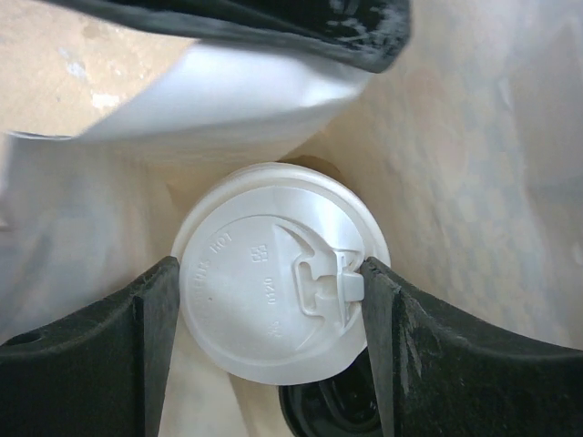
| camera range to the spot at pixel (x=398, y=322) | 10.2 centimetres |
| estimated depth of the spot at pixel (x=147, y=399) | 10.2 centimetres |
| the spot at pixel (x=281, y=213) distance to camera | 13.8 centimetres |
